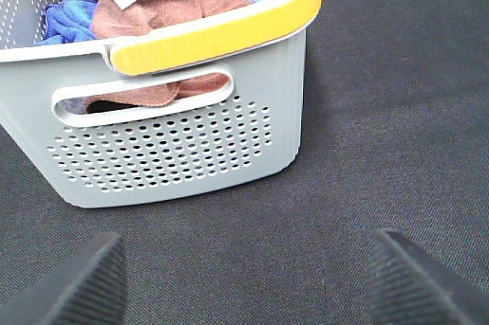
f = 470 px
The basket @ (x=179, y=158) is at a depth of 38.3 cm.
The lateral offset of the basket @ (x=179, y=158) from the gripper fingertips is 5.0 cm left.
